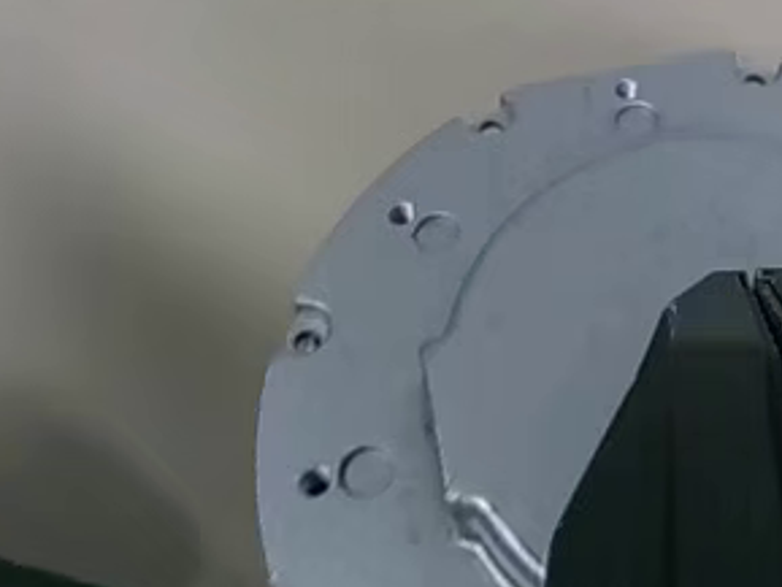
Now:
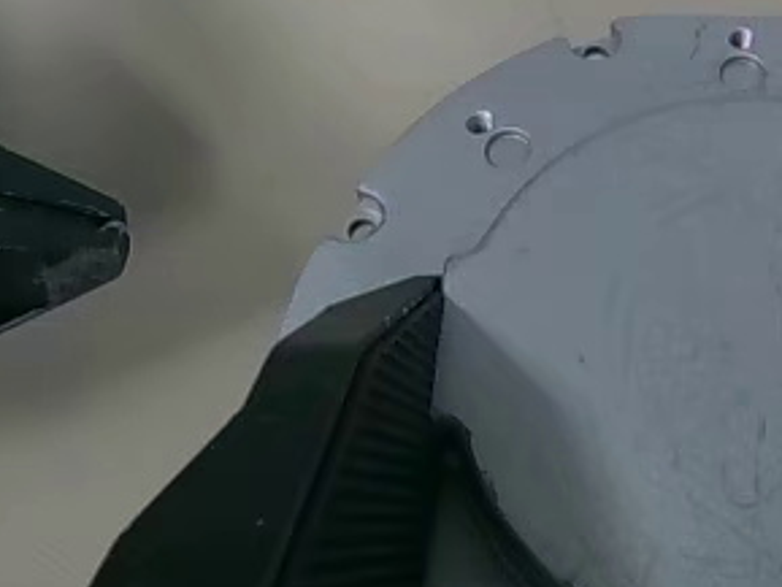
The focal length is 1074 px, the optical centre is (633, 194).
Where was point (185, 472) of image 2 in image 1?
on the gripper
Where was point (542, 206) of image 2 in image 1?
moved
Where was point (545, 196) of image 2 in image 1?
moved
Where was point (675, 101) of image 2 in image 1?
moved
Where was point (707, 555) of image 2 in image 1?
out of view
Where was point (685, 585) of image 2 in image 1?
out of view
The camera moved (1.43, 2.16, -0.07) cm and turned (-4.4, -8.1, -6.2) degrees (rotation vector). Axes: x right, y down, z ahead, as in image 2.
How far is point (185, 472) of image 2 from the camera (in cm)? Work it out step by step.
Same point in image 1: it moves with the camera, so can't triangulate
Depth: about 6.5 cm
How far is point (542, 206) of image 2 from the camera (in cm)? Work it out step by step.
Same point in image 1: it moved, so can't triangulate
Depth: about 9.9 cm
